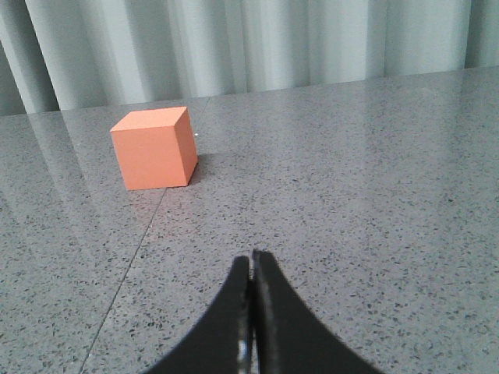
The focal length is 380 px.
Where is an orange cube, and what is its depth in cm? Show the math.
Location: (154, 146)
Endpoints: (116, 153), (194, 144)
Size in pixels = sqrt((194 - 116)^2 + (153 - 144)^2) = 79 px
Physical size: about 7.9 cm
Distance = focal length * physical size / size in pixels = 380 * 7.9 / 79 = 38.0 cm
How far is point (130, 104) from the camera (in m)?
0.696
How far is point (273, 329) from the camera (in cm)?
7.5
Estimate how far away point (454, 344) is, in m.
0.185
